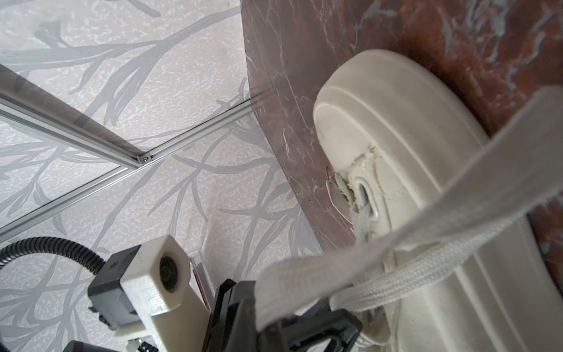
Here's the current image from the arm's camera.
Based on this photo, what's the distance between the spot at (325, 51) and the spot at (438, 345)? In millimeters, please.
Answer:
198 mm
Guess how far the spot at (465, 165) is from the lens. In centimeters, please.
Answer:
12.8 cm
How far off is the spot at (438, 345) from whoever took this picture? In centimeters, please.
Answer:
14.0 cm
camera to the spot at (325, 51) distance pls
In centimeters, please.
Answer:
23.1 cm
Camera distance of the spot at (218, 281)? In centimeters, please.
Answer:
81.0 cm
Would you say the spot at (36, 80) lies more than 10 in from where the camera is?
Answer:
Yep
